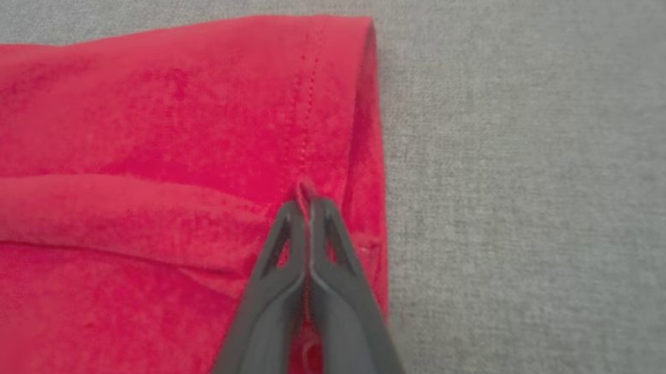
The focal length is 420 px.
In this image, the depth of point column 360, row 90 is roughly 12.2 centimeters.
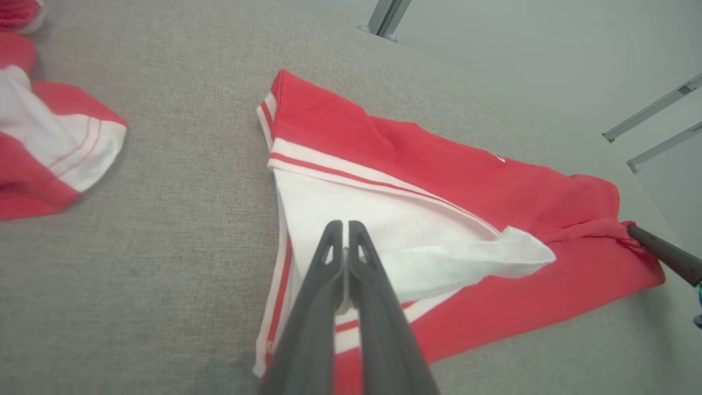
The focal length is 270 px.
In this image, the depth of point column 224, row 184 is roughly 15.2 centimeters.
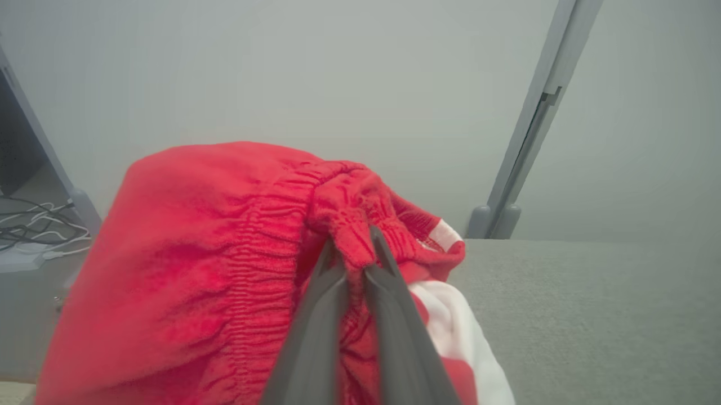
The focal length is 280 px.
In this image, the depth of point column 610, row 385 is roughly 18.7 centimeters.
